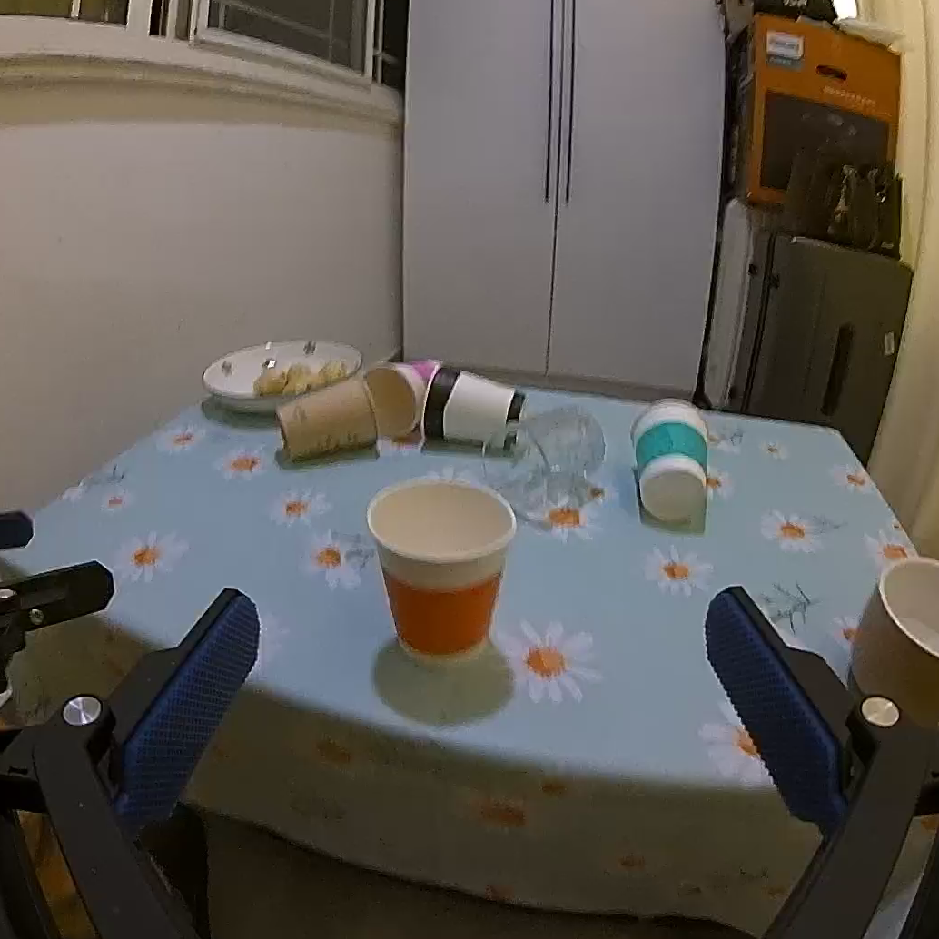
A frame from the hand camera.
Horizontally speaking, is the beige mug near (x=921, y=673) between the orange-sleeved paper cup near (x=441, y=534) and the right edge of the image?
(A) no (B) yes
(B)

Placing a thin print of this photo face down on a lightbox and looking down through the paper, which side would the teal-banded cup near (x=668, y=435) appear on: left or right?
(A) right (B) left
(B)

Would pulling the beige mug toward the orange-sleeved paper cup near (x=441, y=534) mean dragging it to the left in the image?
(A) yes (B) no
(A)

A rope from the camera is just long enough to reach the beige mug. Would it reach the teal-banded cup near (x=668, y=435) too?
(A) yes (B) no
(B)

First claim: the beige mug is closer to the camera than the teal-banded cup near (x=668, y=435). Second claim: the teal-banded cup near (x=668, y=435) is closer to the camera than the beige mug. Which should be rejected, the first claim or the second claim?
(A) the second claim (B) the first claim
(A)

